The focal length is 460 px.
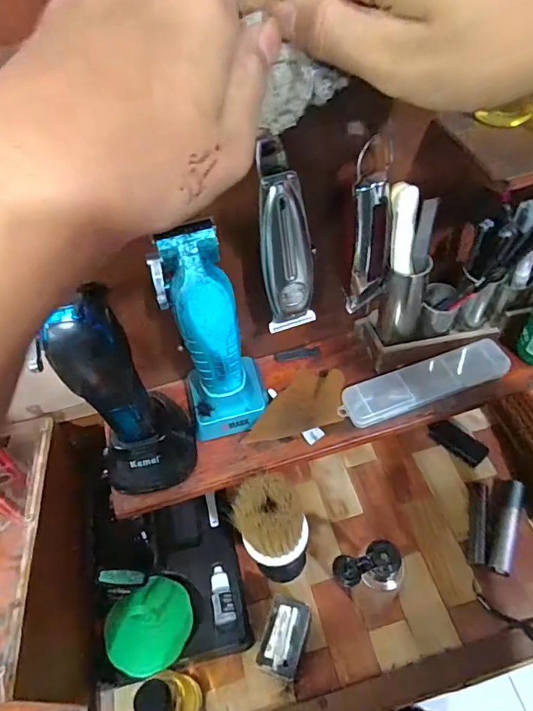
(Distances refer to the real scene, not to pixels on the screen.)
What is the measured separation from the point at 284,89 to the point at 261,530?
0.286 metres

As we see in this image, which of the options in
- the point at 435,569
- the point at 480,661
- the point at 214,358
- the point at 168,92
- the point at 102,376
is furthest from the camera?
the point at 435,569

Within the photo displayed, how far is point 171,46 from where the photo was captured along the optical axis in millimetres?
128

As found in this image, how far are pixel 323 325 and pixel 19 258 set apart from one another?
1.231 feet

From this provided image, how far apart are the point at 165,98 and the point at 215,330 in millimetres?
221

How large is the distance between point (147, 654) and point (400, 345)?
350 mm

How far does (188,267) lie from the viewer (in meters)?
0.313

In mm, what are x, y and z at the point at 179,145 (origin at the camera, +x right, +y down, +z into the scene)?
(-25, -60, 130)

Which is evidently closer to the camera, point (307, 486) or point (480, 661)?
point (480, 661)

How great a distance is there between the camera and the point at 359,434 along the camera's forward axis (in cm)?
41.2

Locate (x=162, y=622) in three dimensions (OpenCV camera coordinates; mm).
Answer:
(-93, 239, 410)

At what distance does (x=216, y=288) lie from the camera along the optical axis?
32.1 centimetres

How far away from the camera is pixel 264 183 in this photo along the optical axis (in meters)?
0.296

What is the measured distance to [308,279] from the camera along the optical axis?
1.187 feet

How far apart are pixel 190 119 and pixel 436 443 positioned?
478mm

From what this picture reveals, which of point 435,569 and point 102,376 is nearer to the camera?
point 102,376

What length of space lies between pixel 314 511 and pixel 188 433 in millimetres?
174

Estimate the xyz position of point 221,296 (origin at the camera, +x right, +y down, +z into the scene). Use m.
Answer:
(-0.032, -0.042, 0.326)

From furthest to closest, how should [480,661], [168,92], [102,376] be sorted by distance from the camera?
[480,661], [102,376], [168,92]

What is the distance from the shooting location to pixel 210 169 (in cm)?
14.2

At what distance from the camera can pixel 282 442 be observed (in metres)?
0.412

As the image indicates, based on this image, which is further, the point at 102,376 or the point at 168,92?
the point at 102,376

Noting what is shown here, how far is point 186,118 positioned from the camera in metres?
0.131
